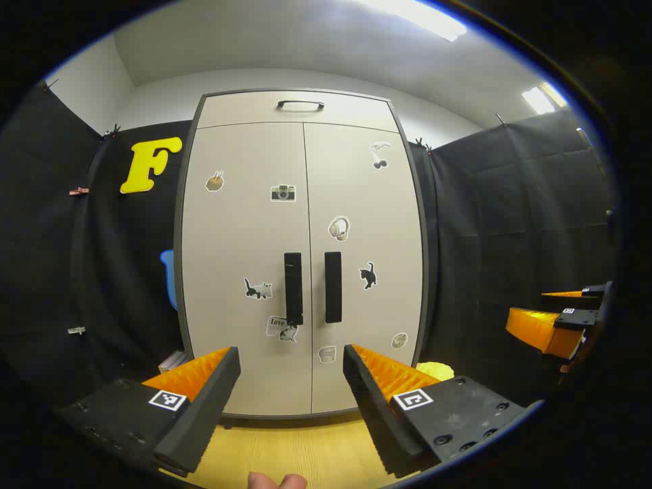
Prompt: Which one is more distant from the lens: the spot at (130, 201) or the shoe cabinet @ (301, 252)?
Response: the spot at (130, 201)

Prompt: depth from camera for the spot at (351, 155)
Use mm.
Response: about 447mm

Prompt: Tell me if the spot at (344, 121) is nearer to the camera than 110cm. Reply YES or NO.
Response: YES

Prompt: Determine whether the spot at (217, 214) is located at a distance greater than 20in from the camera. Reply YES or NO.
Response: NO

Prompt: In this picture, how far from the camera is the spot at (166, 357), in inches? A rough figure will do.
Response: about 26in

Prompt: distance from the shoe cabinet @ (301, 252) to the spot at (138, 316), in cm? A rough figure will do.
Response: about 83cm

